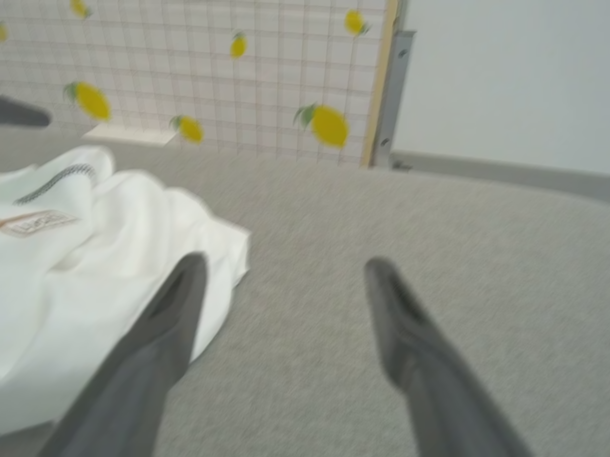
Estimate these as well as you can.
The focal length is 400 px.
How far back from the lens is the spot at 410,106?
I'd estimate 0.976 m.
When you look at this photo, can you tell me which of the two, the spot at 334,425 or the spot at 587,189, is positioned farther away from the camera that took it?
The spot at 587,189 is the farther one.
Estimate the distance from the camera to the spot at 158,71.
Around 0.845 m.
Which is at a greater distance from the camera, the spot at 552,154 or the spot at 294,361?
My answer is the spot at 552,154.
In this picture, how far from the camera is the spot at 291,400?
It's roughly 0.201 m from the lens.
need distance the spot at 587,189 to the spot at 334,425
Estimated: 1.090 m.
